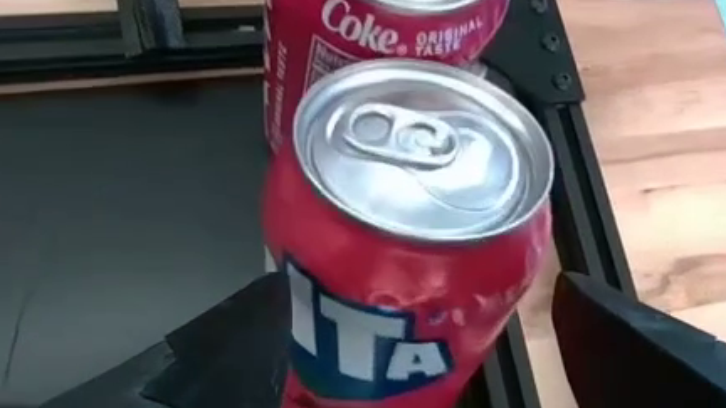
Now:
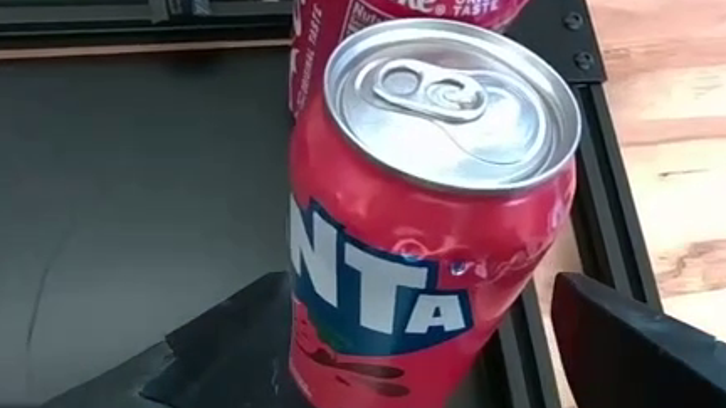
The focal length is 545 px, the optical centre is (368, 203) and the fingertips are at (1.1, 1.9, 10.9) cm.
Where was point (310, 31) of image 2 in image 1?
[277, 67]
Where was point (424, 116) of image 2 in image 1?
[396, 163]
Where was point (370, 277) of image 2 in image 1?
[347, 328]
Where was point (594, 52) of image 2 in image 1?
[571, 72]
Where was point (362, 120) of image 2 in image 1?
[333, 169]
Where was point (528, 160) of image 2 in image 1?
[502, 205]
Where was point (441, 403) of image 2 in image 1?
out of view
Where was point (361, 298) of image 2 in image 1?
[339, 347]
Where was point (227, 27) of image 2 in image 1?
[201, 59]
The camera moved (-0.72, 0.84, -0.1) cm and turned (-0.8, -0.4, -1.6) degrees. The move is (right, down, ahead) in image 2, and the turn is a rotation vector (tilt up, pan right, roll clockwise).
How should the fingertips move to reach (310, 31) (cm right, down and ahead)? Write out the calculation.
In image 1: (277, 67)
Lens distortion: small
Corrected for the turn = (277, 67) rotated by (0.8, 0.4, 1.6) degrees = (285, 57)
Parallax in y = 57 - 31 = 26 px
Pixels from centre = 57 - 203 = -146 px
Depth = (focal length * move down - pixels from centre * move ahead) / parallax = (545 * 0.84 - (-146) * (-0.1)) / 26 = (457.8 - 14.6) / 26 = 443.2 / 26 = 17.0 cm
Right of the camera = (x - centre x) * depth / focal length = (310 - 368) * 17.0 / 545 = -1.8 cm
Down from the camera = (y - centre y) * depth / focal length = (31 - 203) * 17.0 / 545 = -5.4 cm
From the fingertips = (right, down, depth) - fingertips = (-1.8, -5.4, 17.0) - (1.1, 1.9, 10.9) = (-2.9, -7.3, 6.1) cm
Would closing now pinch that exact spot? no
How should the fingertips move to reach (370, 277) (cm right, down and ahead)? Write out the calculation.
In image 1: (347, 328)
Lens distortion: small
Corrected for the turn = (347, 328) rotated by (0.8, 0.4, 1.6) degrees = (348, 319)
Parallax in y = 319 - 277 = 42 px
Pixels from centre = 319 - 203 = 116 px
Depth = (focal length * move down - pixels from centre * move ahead) / parallax = (545 * 0.84 - 116 * (-0.1)) / 42 = (457.8 - (-11.6)) / 42 = 469.4 / 42 = 11.2 cm
Right of the camera = (x - centre x) * depth / focal length = (370 - 368) * 11.2 / 545 = 0.0 cm
Down from the camera = (y - centre y) * depth / focal length = (277 - 203) * 11.2 / 545 = 1.5 cm
From the fingertips = (right, down, depth) - fingertips = (0.0, 1.5, 11.2) - (1.1, 1.9, 10.9) = (-1.1, -0.4, 0.3) cm
Would closing now pinch that exact spot? yes
